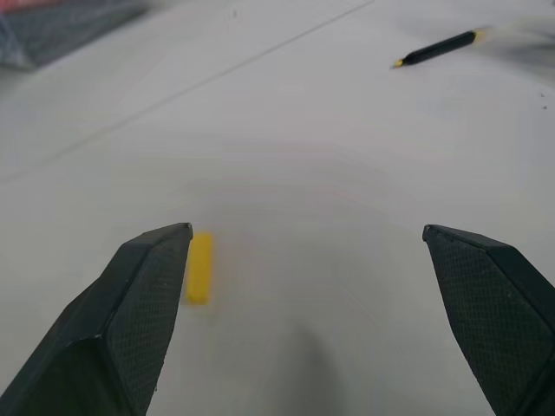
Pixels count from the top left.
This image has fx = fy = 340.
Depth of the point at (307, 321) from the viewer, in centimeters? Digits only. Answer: 13.8
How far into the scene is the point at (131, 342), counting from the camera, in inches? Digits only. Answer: 2.5
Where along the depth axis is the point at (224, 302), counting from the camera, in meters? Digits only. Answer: 0.147
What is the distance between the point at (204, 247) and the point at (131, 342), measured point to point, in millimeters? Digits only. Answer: 102
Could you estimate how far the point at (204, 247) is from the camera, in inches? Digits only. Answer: 6.5
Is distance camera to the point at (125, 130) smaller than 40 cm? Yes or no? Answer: Yes.
